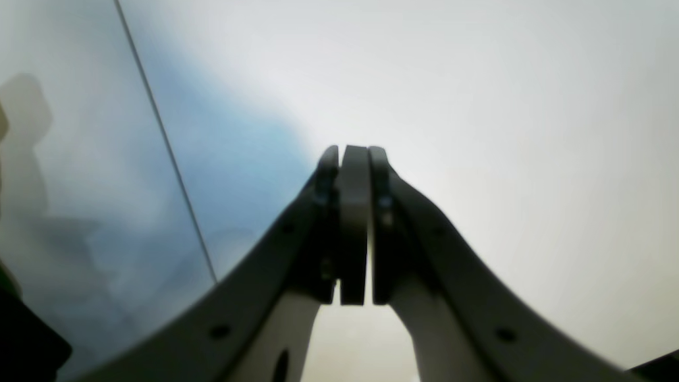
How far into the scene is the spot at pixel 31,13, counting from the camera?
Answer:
Close to 182 millimetres.
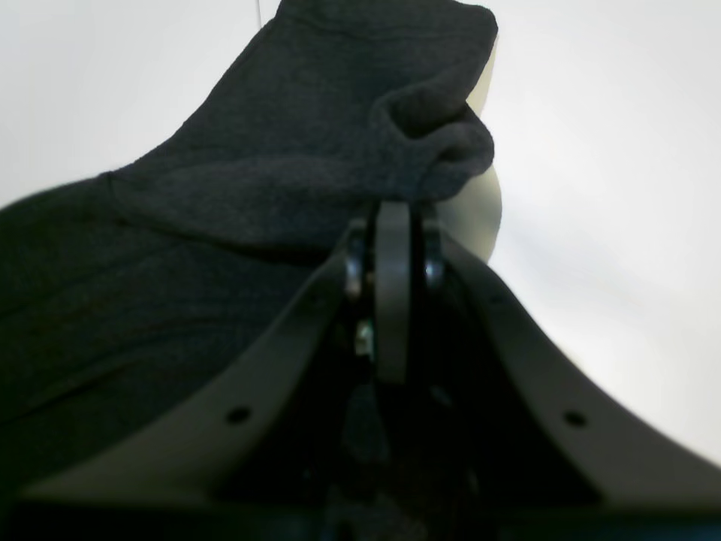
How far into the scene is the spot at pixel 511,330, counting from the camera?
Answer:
Close to 72 millimetres.
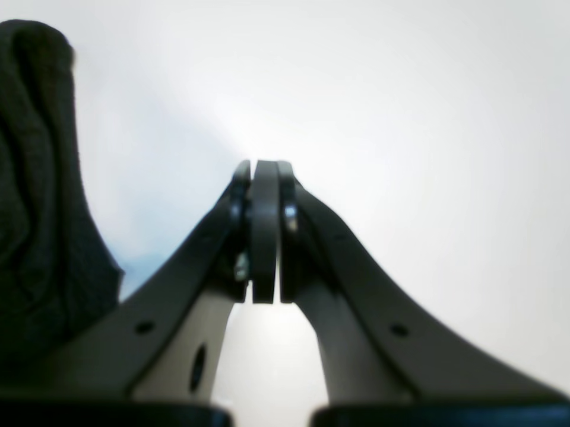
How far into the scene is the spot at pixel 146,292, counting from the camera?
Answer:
Close to 66 millimetres.
